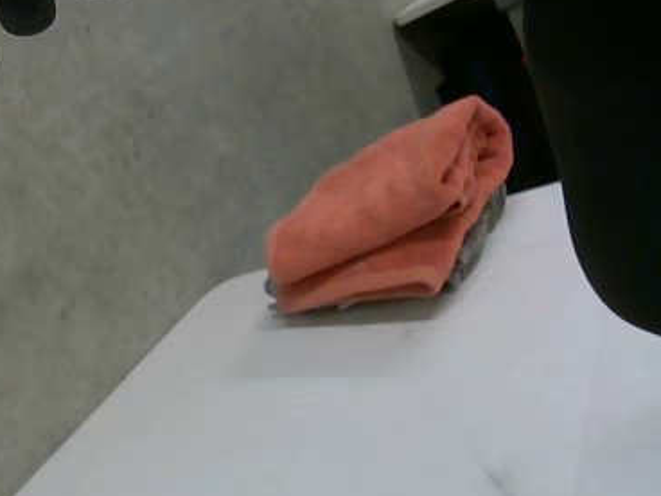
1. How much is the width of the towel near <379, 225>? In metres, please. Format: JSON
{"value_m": 0.251}
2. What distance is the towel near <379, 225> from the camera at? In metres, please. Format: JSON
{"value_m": 0.599}
